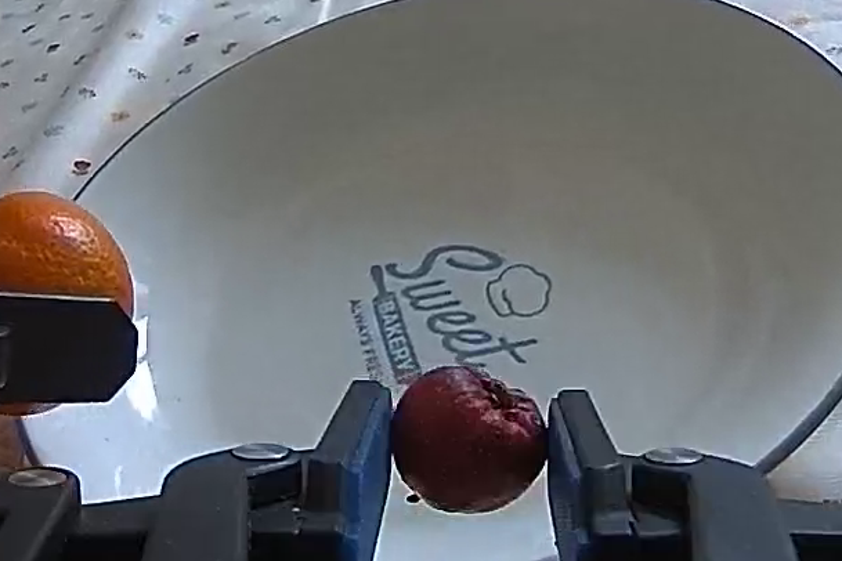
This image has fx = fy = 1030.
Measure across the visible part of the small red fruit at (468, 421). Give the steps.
True span: about 1.9 cm
Opposite edges: (468, 368), (468, 511)
Span in pixels = 511 - 368 = 143 px
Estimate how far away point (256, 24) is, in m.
0.412
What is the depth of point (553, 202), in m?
0.273
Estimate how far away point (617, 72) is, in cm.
28.6
